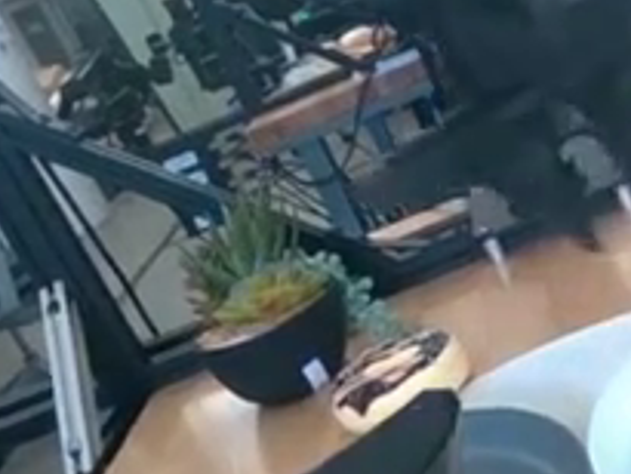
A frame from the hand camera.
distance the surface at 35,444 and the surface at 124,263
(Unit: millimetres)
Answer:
165 millimeters
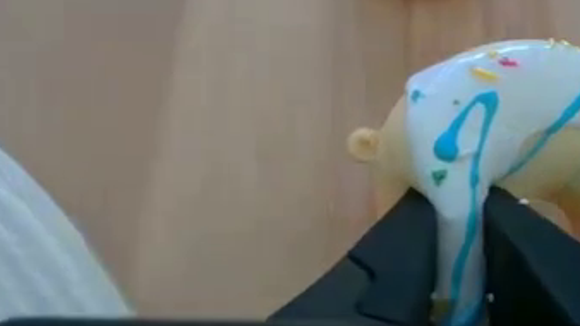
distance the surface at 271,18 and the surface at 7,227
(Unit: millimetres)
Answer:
81 millimeters
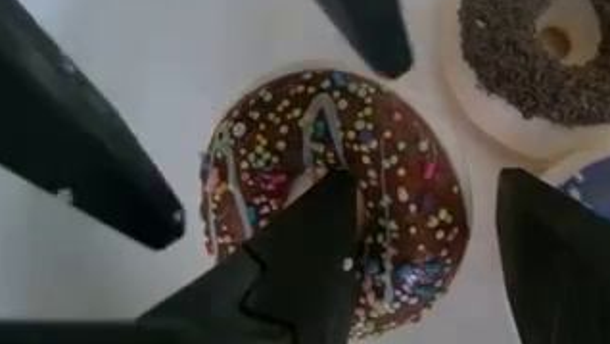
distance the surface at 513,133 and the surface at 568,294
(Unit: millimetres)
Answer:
50 millimeters
